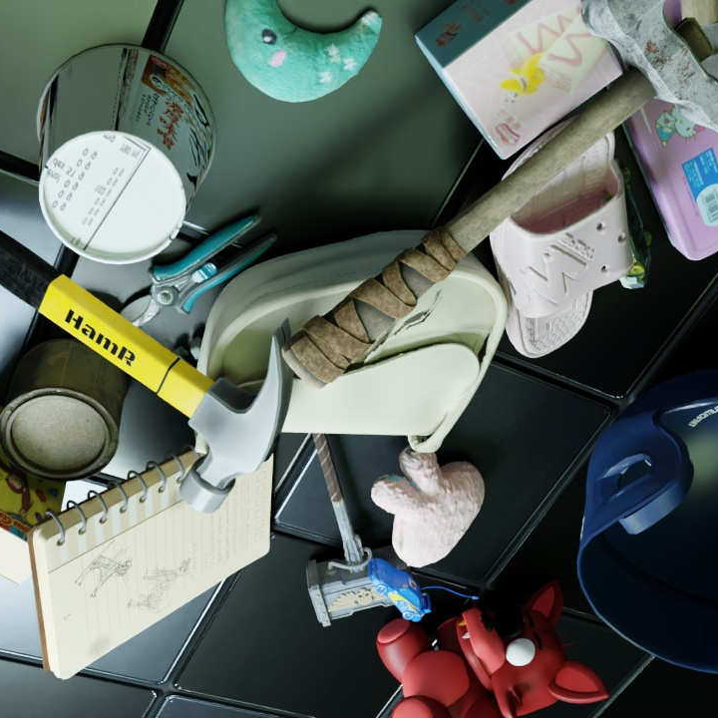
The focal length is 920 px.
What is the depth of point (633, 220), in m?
0.700
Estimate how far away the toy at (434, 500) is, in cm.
82.9
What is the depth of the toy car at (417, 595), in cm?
84.3
